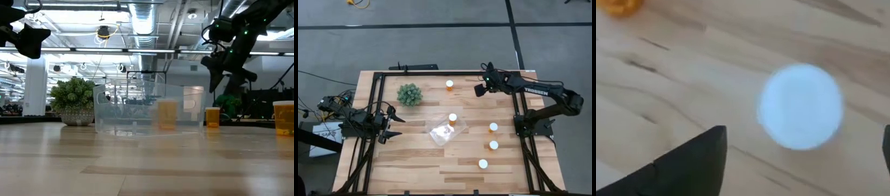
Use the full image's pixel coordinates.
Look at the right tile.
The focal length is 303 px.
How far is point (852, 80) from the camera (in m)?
0.226
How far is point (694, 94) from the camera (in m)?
0.238
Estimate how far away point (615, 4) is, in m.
0.246
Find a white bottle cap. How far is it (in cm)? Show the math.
Pixel: (800, 106)
Edge pixels: (757, 106), (843, 106)
Span in pixels = 843 − 757 = 86 px
True span ≈ 4.6 cm
Distance = focal length × true span / span in pixels = 303 × 4.6 / 86 = 16.2 cm
